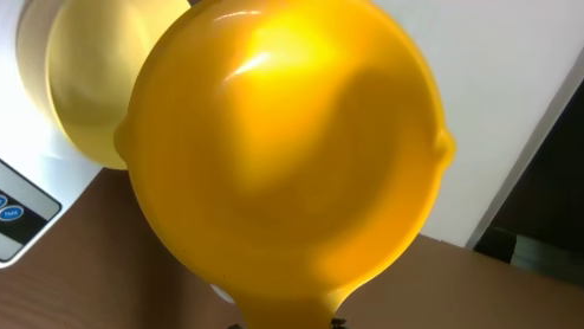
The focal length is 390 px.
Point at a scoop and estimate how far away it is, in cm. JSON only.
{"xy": [284, 155], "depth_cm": 10.0}
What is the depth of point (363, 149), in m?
0.096
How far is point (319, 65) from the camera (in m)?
0.096
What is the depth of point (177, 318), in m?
0.544
